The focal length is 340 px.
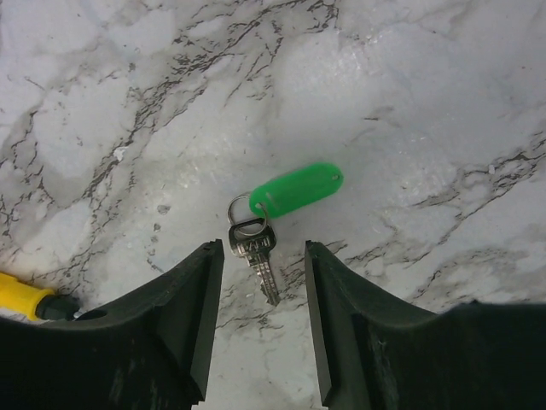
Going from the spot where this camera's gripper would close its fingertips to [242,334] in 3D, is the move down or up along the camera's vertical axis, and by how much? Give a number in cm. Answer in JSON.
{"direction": "down", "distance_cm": 5.6}

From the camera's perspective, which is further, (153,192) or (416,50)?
(153,192)

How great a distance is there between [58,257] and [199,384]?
5.73 inches

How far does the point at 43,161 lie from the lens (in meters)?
0.186

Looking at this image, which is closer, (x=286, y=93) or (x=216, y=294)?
(x=216, y=294)

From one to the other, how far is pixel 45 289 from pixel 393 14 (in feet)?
0.792

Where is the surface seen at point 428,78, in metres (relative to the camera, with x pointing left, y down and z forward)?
(-0.071, -0.060, 0.153)

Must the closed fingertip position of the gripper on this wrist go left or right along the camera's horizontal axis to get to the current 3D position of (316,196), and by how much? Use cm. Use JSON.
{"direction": "right", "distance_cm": 2.6}

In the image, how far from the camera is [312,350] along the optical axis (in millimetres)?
197

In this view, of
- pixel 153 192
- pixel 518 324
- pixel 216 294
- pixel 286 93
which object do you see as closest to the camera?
pixel 518 324

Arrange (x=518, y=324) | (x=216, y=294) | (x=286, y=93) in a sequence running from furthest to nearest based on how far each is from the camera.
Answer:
1. (x=286, y=93)
2. (x=216, y=294)
3. (x=518, y=324)

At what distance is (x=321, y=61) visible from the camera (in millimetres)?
157

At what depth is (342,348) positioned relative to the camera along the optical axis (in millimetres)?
71

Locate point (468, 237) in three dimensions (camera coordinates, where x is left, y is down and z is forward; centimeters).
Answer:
(-9.9, 1.6, 16.9)

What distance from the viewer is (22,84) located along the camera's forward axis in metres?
0.176

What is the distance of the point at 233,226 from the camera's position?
0.181 m

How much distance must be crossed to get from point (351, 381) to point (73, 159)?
184mm

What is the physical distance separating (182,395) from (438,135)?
0.494 ft

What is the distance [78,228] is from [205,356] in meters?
0.127

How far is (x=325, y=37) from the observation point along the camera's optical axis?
15.4 centimetres

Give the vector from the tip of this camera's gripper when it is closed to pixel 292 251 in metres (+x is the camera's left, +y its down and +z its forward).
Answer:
(-0.015, 0.004, 0.033)

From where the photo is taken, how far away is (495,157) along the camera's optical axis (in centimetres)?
15.8

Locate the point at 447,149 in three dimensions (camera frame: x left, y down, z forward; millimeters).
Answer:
(-83, -28, 160)

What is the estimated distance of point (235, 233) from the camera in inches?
7.19

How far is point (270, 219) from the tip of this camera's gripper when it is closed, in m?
0.031

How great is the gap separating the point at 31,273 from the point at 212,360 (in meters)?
0.125

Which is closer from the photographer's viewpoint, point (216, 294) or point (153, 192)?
point (216, 294)
